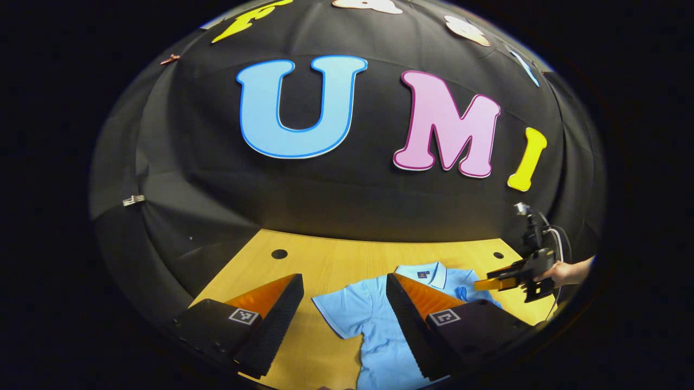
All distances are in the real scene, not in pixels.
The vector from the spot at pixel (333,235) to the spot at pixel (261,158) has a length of 35.7 cm.
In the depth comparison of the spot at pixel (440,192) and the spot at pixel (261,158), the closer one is the spot at pixel (261,158).
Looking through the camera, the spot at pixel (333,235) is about 58.0 cm away.
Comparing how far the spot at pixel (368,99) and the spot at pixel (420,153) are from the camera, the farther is the spot at pixel (420,153).
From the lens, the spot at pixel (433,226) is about 56.0 cm away.
